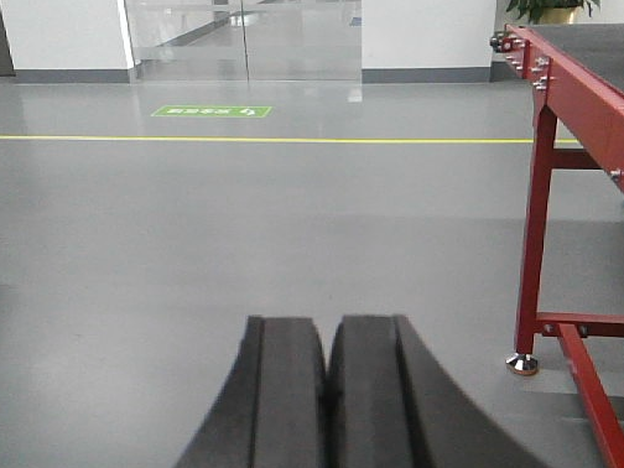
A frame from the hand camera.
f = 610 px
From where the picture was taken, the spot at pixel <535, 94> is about 138 cm away.
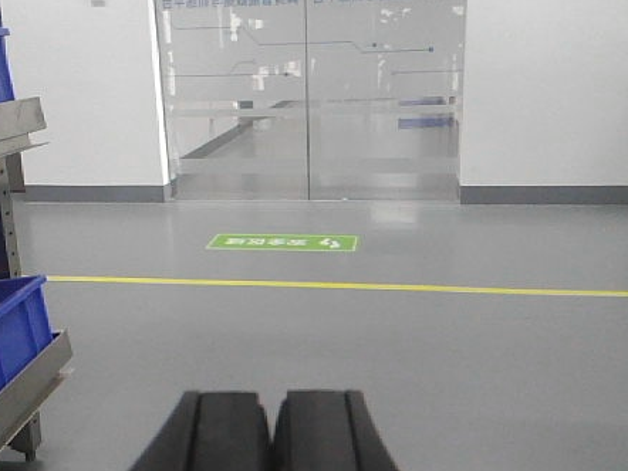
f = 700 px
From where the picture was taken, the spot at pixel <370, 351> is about 228 cm away.
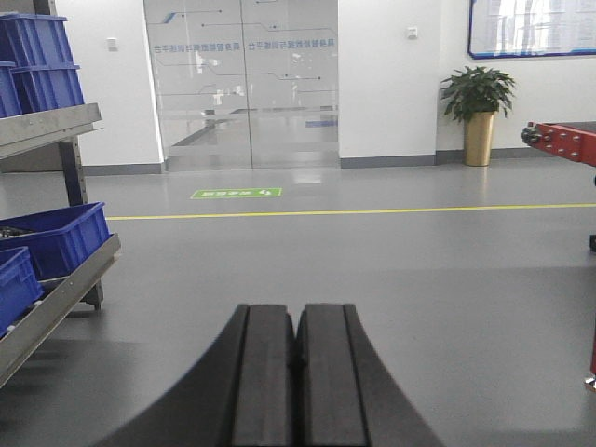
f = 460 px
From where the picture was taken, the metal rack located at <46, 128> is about 142 cm away.
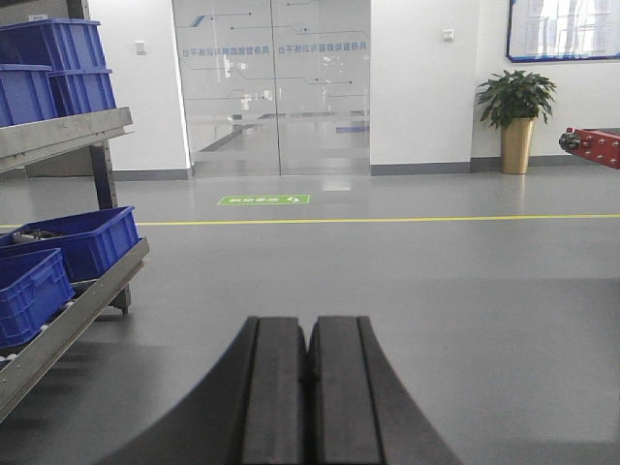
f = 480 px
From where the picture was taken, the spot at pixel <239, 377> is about 9 cm away.
